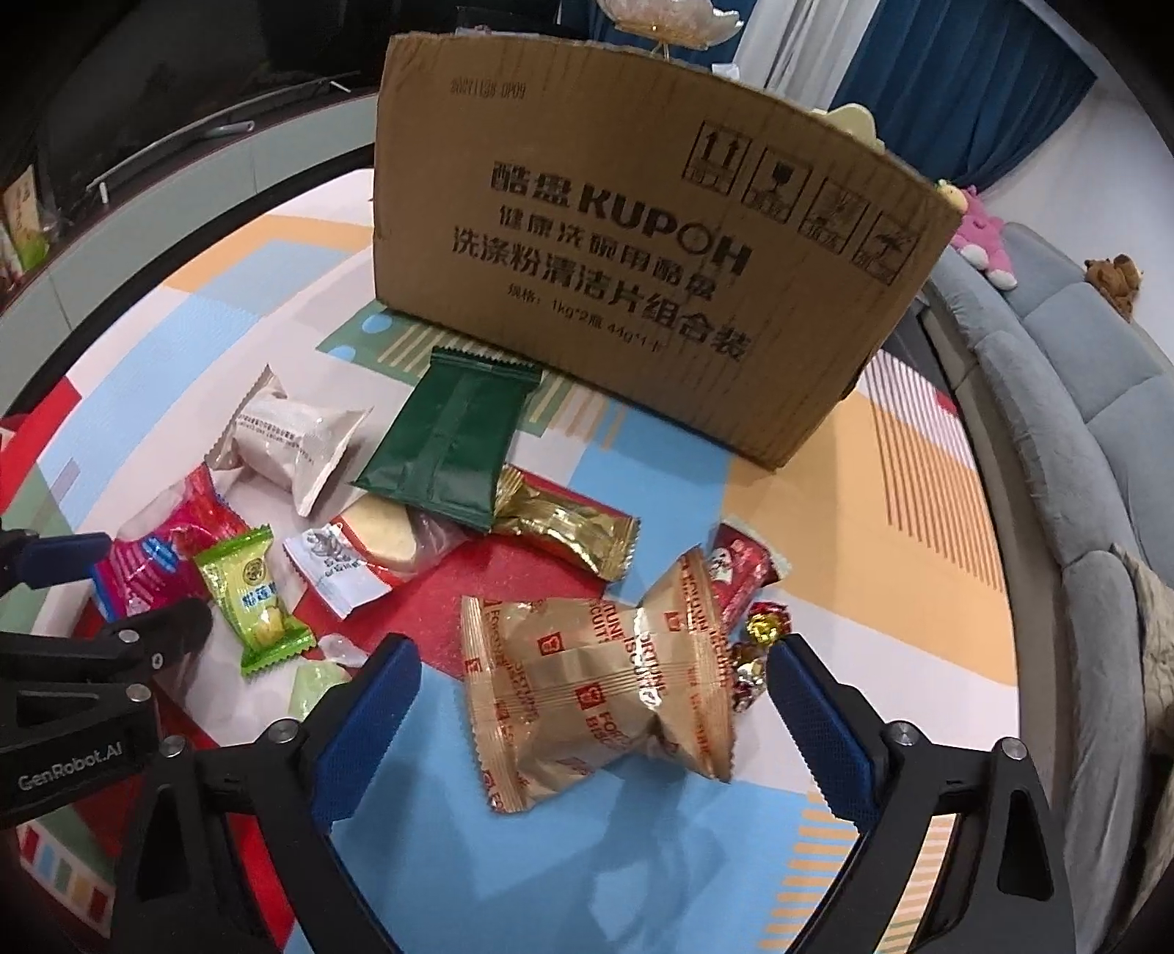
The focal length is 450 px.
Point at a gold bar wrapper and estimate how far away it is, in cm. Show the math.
Location: (565, 531)
Edges: (496, 496), (632, 555)
Size in the image = √((632 − 496)² + (555 − 496)²) = 148 px
Physical size ≈ 5.4 cm
Depth = focal length × physical size / size in the image = 450 × 5.4 / 148 = 16.4 cm
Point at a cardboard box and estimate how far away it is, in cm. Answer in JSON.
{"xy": [646, 243], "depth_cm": 14.7}
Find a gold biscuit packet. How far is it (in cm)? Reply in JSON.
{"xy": [594, 682], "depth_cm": 10.7}
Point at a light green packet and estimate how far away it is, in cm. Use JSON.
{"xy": [253, 599], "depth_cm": 11.5}
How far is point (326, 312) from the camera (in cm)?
21.2
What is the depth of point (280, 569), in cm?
13.6
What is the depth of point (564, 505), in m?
0.17
